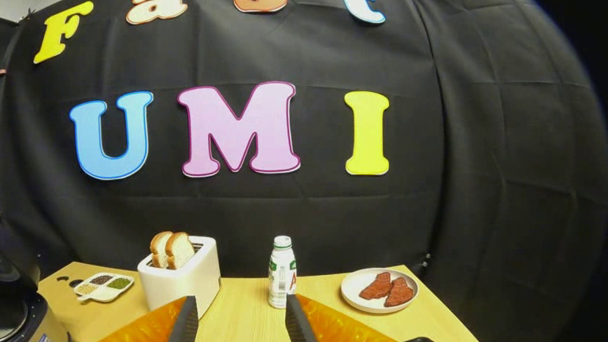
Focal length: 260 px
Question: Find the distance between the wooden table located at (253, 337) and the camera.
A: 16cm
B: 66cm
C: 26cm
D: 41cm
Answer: D: 41cm

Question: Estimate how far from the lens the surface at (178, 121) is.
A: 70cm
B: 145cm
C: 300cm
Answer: A: 70cm

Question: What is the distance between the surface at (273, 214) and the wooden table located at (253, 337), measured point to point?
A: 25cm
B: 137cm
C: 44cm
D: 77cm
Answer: C: 44cm

